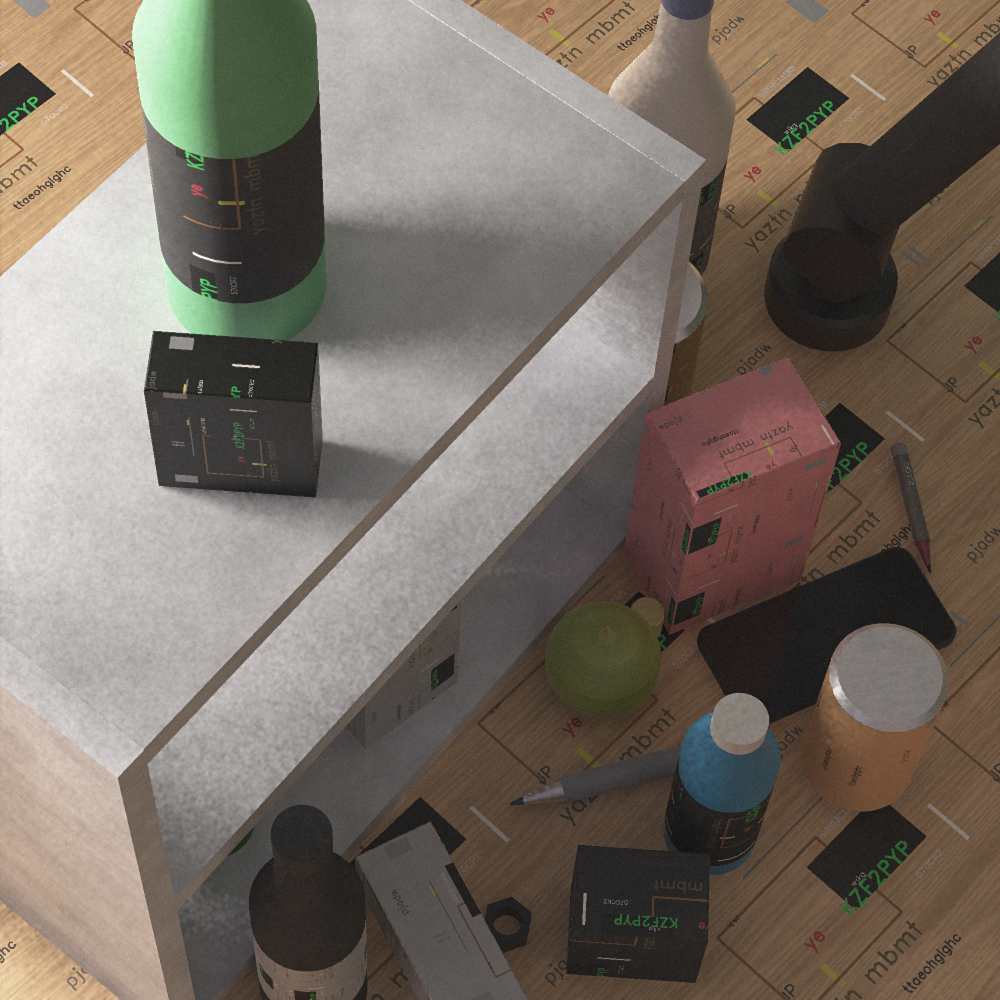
- Find the real distance, not the image one, between the spot at pixel x=400, y=750 and the box at x=638, y=913. No need to be exact. Answer in a sentence.
- The 3D distance between the spot at pixel x=400, y=750 and the box at x=638, y=913 comes to 0.2m.
- Find the real distance, not the image one, between the spot at pixel x=339, y=284 and the spot at pixel x=601, y=920. No need to be exact. Answer in a sentence.
- The 3D distance between the spot at pixel x=339, y=284 and the spot at pixel x=601, y=920 comes to 0.4m.
- Find the real distance, not the image one, between the spot at pixel x=98, y=166 and the bottle at x=723, y=783. No need to be exact. Answer in a sentence.
- The 3D distance between the spot at pixel x=98, y=166 and the bottle at x=723, y=783 comes to 0.6m.
- Find the real distance, not the image one, between the spot at pixel x=883, y=802 and the spot at pixel x=662, y=242. No need to be exact. Answer in a sentence.
- The 3D distance between the spot at pixel x=883, y=802 and the spot at pixel x=662, y=242 comes to 0.4m.
- Find the real distance, not the image one, between the spot at pixel x=740, y=334 and the marker at x=605, y=778. No need to be exact. Answer in a sentence.
- The 3D distance between the spot at pixel x=740, y=334 and the marker at x=605, y=778 comes to 0.3m.
